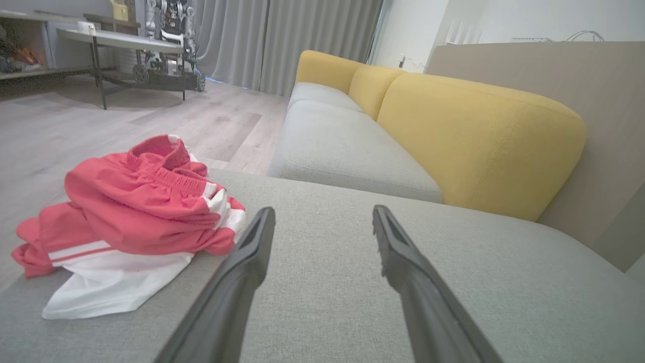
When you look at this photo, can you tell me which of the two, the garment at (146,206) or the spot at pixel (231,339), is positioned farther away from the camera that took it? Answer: garment at (146,206)
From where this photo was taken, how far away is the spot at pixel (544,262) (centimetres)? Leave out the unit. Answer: 45.7
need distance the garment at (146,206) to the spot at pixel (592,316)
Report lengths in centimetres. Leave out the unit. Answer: 63.4
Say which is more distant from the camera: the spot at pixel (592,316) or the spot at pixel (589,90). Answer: spot at pixel (589,90)
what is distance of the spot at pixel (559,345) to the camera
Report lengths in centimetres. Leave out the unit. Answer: 30.1
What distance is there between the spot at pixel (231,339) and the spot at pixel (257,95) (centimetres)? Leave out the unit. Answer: 367.8
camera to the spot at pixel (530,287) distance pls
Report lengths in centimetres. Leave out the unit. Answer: 38.0
